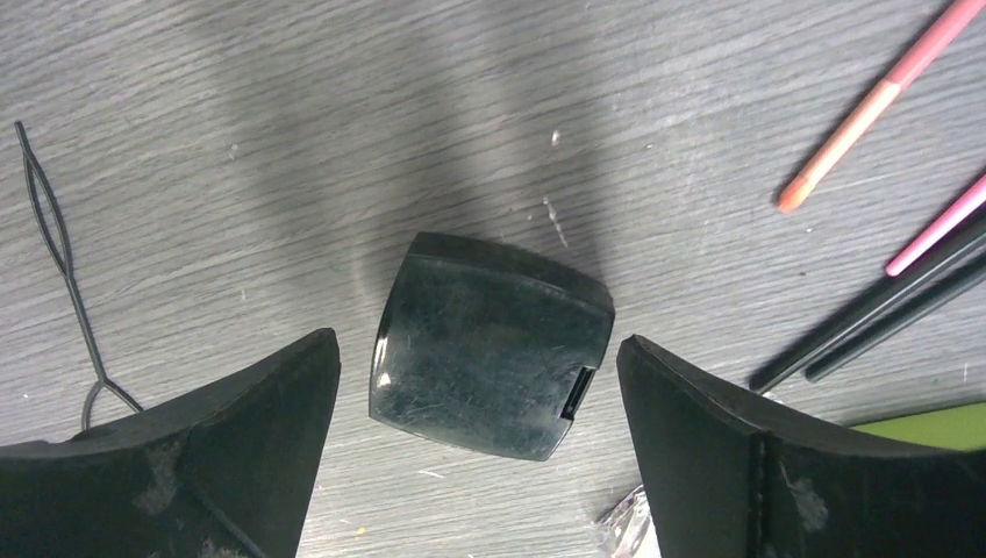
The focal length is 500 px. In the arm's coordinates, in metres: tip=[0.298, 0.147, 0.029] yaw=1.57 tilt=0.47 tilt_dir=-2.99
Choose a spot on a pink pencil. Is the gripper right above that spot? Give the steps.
Pink pencil: pixel (973, 197)
Going straight down, the gripper lands at: (476, 346)
Gap right in the picture ~ 0.138 m
Gap up in the picture ~ 0.043 m
Picture right, in the arm's axes = (cos(yaw), sin(yaw)) = (cos(1.57), sin(1.57)) = (0.001, 1.000)
Picture up, in the arm's axes = (-sin(yaw), cos(yaw)) = (-1.000, 0.001)
Move = gap right * picture right + gap up * picture up = 0.138 * (0.001, 1.000) + 0.043 * (-1.000, 0.001) = (-0.043, 0.138) m
Goal = tip + move = (0.298, 0.147) + (-0.043, 0.138) = (0.255, 0.285) m
Length of the move = sqrt((-0.043)**2 + 0.138**2) = 0.145 m
Lined up (within 0.02 m)? 0.145 >= 0.02, so no
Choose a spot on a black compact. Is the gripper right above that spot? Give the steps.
Black compact: pixel (498, 319)
Going straight down, the gripper lands at: (476, 346)
Gap right in the picture ~ 0.006 m
Gap up in the picture ~ 0.012 m
Picture right, in the arm's axes = (cos(yaw), sin(yaw)) = (cos(1.57), sin(1.57)) = (0.001, 1.000)
Picture up, in the arm's axes = (-sin(yaw), cos(yaw)) = (-1.000, 0.001)
Move = gap right * picture right + gap up * picture up = 0.006 * (0.001, 1.000) + 0.012 * (-1.000, 0.001) = (-0.012, 0.006) m
Goal = tip + move = (0.298, 0.147) + (-0.012, 0.006) = (0.286, 0.153) m
Length of the move = sqrt((-0.012)**2 + 0.006**2) = 0.013 m
Lined up (within 0.02 m)? 0.013 < 0.02, so yes
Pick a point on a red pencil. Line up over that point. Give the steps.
Red pencil: pixel (908, 70)
Going straight down, the gripper lands at: (476, 346)
Gap right in the picture ~ 0.108 m
Gap up in the picture ~ 0.076 m
Picture right, in the arm's axes = (cos(yaw), sin(yaw)) = (cos(1.57), sin(1.57)) = (0.001, 1.000)
Picture up, in the arm's axes = (-sin(yaw), cos(yaw)) = (-1.000, 0.001)
Move = gap right * picture right + gap up * picture up = 0.108 * (0.001, 1.000) + 0.076 * (-1.000, 0.001) = (-0.076, 0.108) m
Goal = tip + move = (0.298, 0.147) + (-0.076, 0.108) = (0.222, 0.255) m
Length of the move = sqrt((-0.076)**2 + 0.108**2) = 0.132 m
Lined up to begin with (within 0.02 m)? 0.132 >= 0.02, so no
